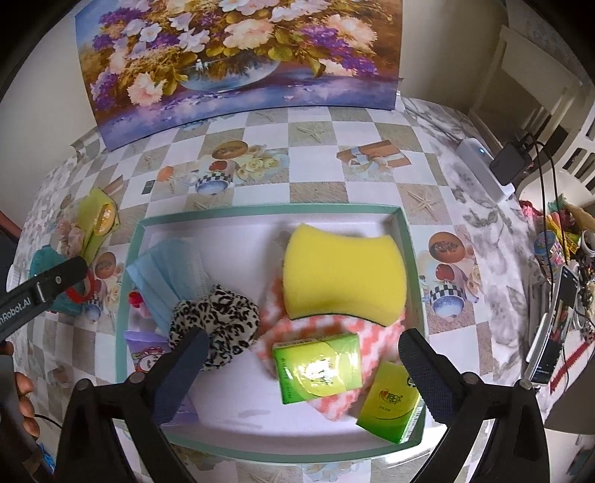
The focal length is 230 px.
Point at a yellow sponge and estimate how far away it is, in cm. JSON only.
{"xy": [331, 274], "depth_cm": 16.6}
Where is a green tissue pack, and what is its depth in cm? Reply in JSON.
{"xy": [312, 368], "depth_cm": 15.0}
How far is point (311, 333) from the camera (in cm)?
17.6
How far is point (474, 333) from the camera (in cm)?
18.9
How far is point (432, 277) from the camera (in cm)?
21.3
